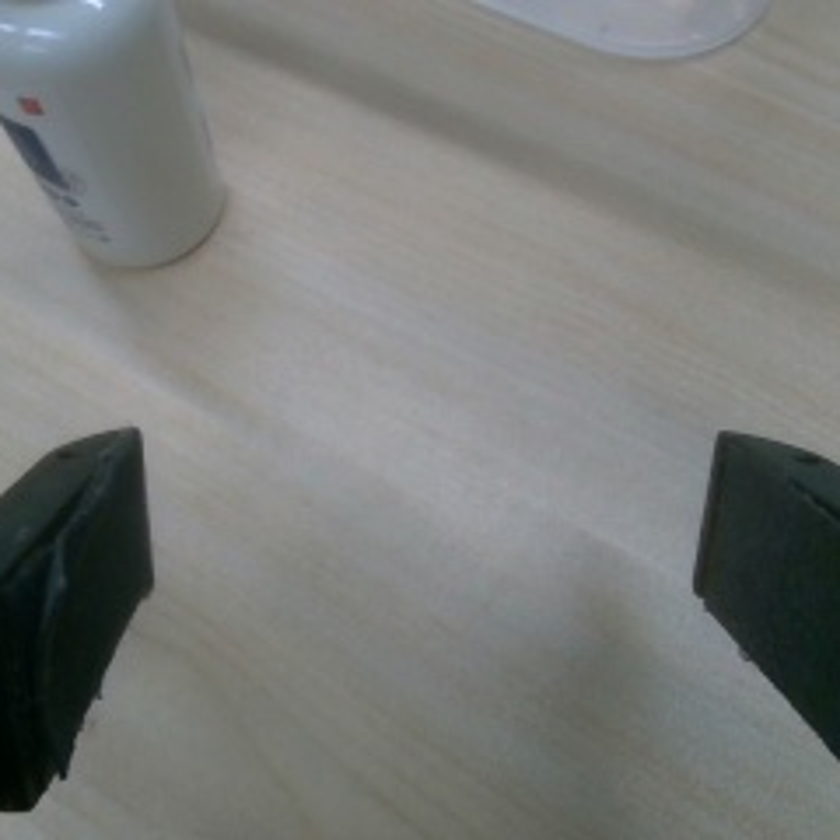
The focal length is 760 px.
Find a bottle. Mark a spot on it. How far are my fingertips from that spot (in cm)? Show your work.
Where the fingertips would meet: pixel (411, 478), depth ~ 11.2 cm
Bottle: pixel (96, 120), depth ~ 10.7 cm
Ahead = object depth - fingertip depth = 10.7 - 11.2 = -0.5 cm
Right of the fingertips ~ -4.5 cm
Down from the fingertips ~ -5.1 cm
Straight-line distance = sqrt(ahead**2 + right**2 + down**2) = sqrt((-0.5)**2 + (-4.5)**2 + (-5.1)**2) = 6.8 cm
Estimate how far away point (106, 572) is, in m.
0.083
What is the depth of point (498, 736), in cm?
11.2
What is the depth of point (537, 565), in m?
0.120
